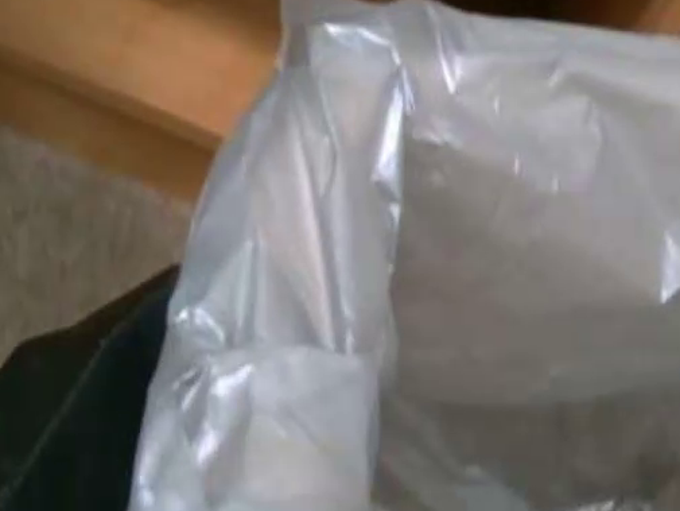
Work out how far the spot at pixel 249,31 is from the camera's viewpoint. [inches] 18.4 in
how far away is the spot at pixel 18,247 from the camera in this shot
[inches] 17.4 in
30 in: is the spot at pixel 135,170 farther than that from the camera? no
what depth is the spot at pixel 182,12 at
[inches] 18.2 in
So how far away from us is the spot at pixel 58,193 in this picture, in inches? 18.3 in
Under 11 in from the camera, the spot at pixel 88,66? no
From this vantage point, how far off is the spot at pixel 121,19, in inches? 17.7 in
